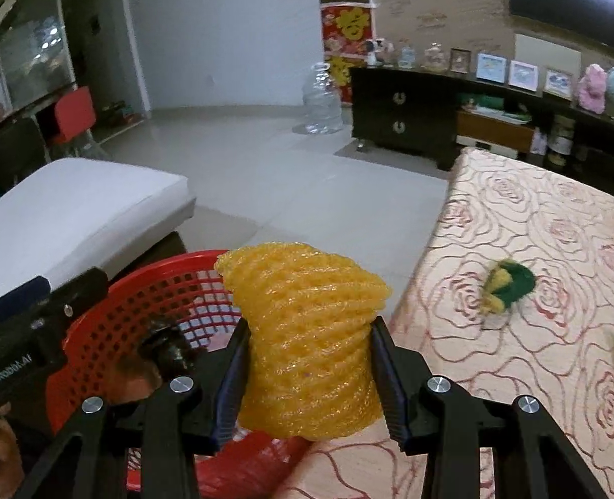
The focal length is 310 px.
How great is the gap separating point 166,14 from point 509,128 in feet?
9.696

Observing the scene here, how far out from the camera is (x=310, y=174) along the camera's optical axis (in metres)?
1.383

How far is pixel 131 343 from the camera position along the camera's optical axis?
255mm

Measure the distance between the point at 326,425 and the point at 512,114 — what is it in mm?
1440

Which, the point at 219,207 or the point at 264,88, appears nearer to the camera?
the point at 219,207

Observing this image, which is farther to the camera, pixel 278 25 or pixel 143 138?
pixel 143 138

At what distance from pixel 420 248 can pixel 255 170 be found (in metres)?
0.903

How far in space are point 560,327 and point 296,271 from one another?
11.13 inches

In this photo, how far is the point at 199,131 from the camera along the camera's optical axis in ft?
7.123

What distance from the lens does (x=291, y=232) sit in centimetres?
106.8

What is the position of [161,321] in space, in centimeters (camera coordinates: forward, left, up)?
(27.0, 13.9, -6.8)

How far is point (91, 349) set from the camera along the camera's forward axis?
210 millimetres

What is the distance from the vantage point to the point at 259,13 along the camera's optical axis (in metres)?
1.719

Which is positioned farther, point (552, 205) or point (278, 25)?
point (278, 25)

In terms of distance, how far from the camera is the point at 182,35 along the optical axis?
2.169 meters

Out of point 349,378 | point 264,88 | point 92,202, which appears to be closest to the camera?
point 349,378

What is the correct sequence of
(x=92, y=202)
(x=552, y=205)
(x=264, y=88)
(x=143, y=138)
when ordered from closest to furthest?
(x=552, y=205)
(x=92, y=202)
(x=264, y=88)
(x=143, y=138)

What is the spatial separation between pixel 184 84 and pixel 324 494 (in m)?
3.176

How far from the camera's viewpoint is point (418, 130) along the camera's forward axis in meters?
1.274

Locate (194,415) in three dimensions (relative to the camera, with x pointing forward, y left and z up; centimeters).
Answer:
(6.6, 2.8, -4.1)

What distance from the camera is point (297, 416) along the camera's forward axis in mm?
96

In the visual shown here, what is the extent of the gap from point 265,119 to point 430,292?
2.158 m

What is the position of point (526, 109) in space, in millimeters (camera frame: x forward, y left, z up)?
(1012, -960, 614)
